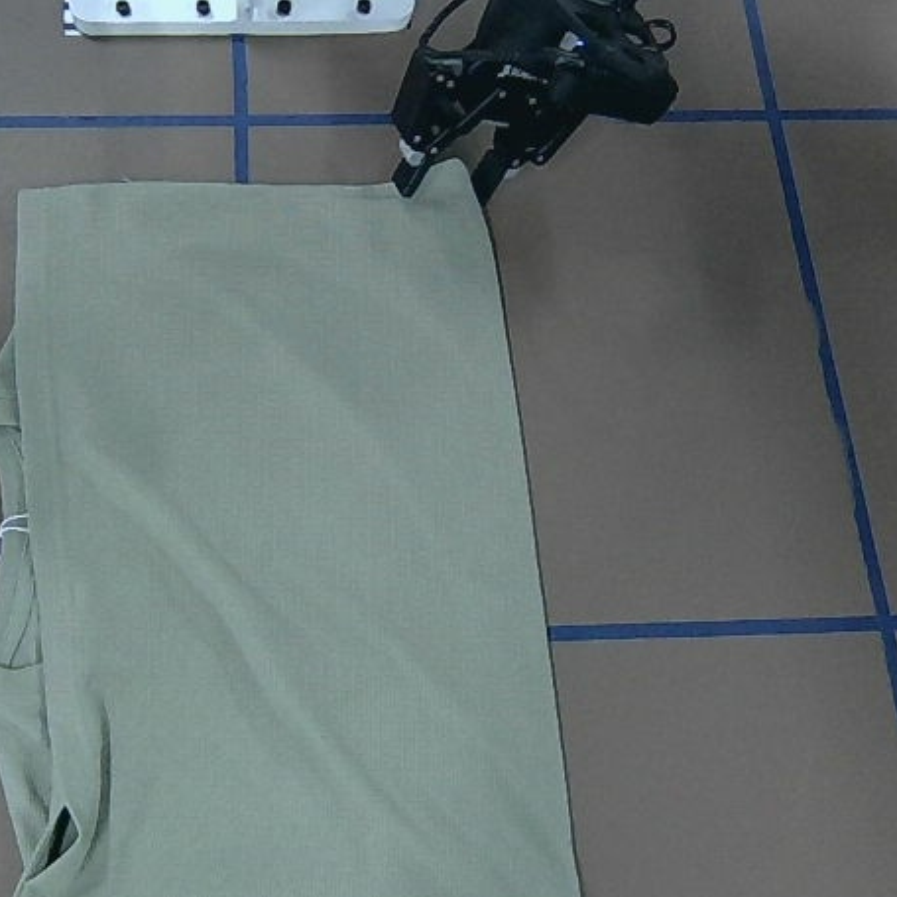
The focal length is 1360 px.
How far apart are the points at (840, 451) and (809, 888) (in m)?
0.29
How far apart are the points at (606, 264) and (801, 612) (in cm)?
27.8
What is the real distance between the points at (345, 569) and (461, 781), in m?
0.15
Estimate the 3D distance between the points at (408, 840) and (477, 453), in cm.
25.4
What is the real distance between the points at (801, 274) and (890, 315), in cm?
6.7
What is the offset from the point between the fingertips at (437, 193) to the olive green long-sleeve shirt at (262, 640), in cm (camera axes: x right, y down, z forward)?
-11.4, 29.5, -14.5
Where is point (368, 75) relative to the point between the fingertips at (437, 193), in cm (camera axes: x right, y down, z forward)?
-4.7, -10.2, 6.6
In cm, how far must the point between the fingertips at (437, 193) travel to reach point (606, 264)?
13.0
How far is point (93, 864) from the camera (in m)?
0.77
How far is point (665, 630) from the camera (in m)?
0.85
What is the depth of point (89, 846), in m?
0.77
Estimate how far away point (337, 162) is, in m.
0.99
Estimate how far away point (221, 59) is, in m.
1.02
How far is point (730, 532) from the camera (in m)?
0.88
